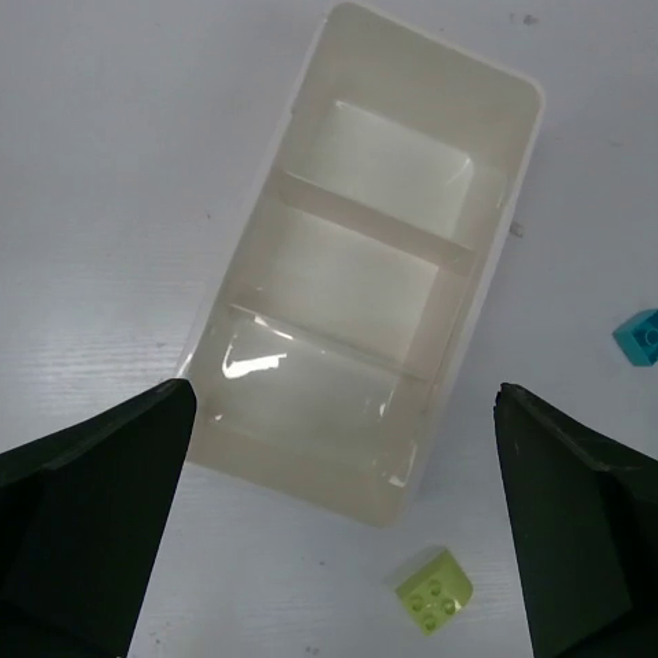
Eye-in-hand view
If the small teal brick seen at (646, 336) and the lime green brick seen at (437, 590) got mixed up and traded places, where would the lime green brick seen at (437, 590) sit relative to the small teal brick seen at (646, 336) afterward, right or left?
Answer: right
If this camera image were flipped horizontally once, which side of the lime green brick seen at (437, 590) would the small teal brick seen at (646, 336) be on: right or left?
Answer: left
